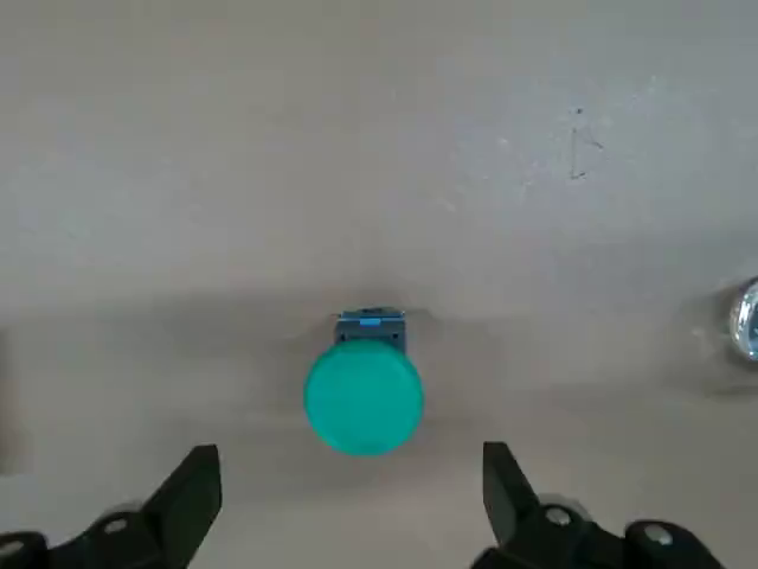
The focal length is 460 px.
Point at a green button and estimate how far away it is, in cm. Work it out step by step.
Location: (364, 394)
Endpoints: (304, 397), (423, 397)
Apparent span = 423 - 304 = 119 px
Physical span ≈ 3.9 cm
Depth = focal length · physical span / apparent span = 460 · 3.9 / 119 = 15.1 cm
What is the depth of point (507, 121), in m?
0.208
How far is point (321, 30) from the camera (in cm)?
20.7
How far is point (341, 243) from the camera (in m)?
0.216
